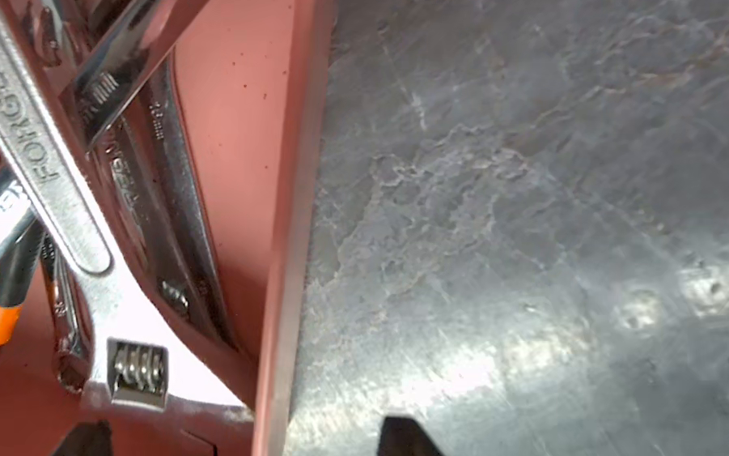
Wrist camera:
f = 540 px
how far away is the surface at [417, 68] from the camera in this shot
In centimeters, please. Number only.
17.8
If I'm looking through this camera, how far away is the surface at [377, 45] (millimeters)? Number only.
177
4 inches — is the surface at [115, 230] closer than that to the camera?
no
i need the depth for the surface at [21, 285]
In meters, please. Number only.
0.183
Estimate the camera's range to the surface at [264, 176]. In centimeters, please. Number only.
19.2
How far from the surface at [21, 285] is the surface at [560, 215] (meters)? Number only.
0.186
